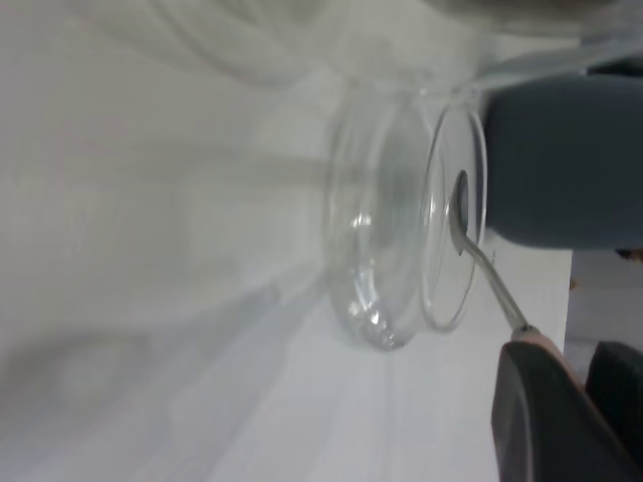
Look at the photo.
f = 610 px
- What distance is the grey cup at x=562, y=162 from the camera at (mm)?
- Its depth is about 285 mm.
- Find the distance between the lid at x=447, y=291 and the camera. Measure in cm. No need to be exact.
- It's 29 cm away.
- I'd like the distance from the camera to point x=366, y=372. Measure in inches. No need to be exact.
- It's 8 in away.
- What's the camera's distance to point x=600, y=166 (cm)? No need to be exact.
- Maybe 28 cm.
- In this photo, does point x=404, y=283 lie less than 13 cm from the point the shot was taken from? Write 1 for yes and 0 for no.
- 0
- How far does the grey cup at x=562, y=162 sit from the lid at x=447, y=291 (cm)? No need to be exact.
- Around 8 cm, point to point.
